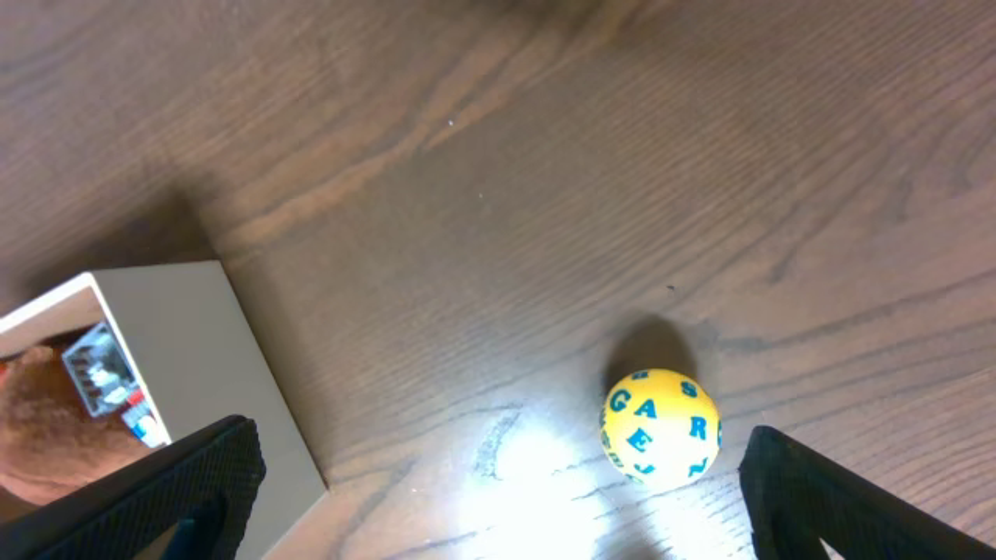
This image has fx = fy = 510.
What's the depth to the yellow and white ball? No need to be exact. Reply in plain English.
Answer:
The z-distance from the camera to the yellow and white ball is 0.26 metres.
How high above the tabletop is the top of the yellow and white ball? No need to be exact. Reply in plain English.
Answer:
The top of the yellow and white ball is 0.07 metres above the tabletop.
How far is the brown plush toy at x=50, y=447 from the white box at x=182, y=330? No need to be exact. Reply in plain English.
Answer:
Measured in 3D, the distance from the brown plush toy at x=50, y=447 to the white box at x=182, y=330 is 0.10 metres.
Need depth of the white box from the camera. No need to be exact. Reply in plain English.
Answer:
The depth of the white box is 0.30 metres.
